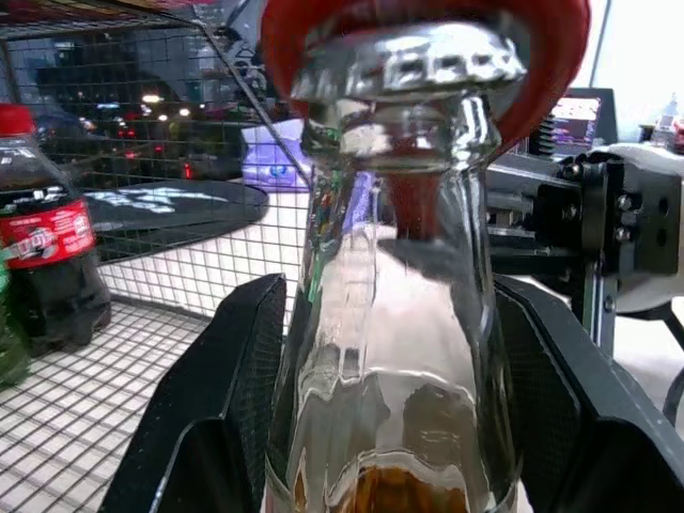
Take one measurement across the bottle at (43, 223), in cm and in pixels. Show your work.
True size ≈ 15.9 cm
Edge pixels: (18, 104), (70, 348)
Apparent size = √((70 − 18)² + (348 − 104)²) = 249 px
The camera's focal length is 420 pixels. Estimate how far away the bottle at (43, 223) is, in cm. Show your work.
Distance from the camera = focal length × true size ÷ apparent size = 420 × 15.9 ÷ 249 = 26.8 cm
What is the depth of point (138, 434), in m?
0.058
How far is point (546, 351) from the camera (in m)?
0.068
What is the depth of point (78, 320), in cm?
28.3
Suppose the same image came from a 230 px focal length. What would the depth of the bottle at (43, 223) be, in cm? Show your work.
Distance from the camera = focal length × true size ÷ apparent size = 230 × 15.9 ÷ 249 = 14.7 cm
